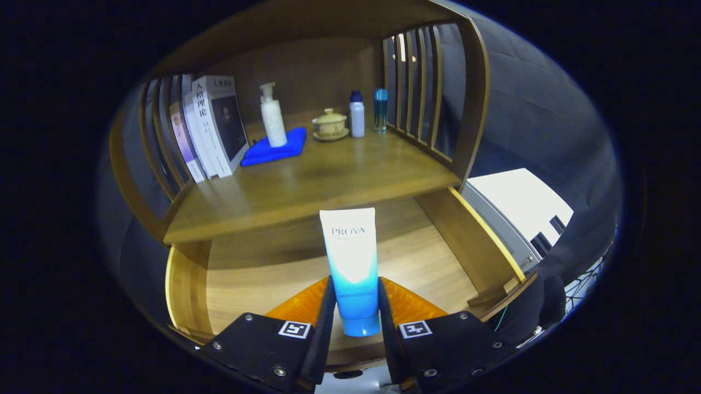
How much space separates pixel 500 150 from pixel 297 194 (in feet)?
3.454

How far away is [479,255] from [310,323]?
0.837 feet

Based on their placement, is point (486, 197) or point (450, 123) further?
point (450, 123)

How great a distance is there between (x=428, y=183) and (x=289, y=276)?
0.285 m

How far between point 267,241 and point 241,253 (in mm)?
65

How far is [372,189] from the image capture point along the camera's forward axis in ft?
0.833

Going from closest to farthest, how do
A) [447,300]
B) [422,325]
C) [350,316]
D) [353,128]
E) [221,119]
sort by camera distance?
[422,325] < [350,316] < [447,300] < [221,119] < [353,128]

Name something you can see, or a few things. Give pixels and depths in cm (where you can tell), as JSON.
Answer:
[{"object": "pulled-out wooden drawer", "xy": [246, 284], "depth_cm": 24.5}, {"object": "white pump bottle", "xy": [273, 116], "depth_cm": 31.3}, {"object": "countertop stand books", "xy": [211, 128]}, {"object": "wooden countertop", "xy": [328, 180], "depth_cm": 27.3}, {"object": "white appliance", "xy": [520, 208]}, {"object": "blue cloth", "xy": [272, 152], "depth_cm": 33.5}]

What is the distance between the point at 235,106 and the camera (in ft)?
1.018

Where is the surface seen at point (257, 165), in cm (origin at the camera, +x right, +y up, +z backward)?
(-20.5, 9.3, -32.8)

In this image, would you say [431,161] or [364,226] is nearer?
[364,226]

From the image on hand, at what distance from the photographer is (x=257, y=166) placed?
0.327 m

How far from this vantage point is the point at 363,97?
42.1 centimetres

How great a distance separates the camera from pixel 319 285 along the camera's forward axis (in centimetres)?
12.7

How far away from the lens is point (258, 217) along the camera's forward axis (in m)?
0.216

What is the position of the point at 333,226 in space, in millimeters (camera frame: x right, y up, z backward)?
(-15, -18, -124)

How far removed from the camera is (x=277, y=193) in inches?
9.97

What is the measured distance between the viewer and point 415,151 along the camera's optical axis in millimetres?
346
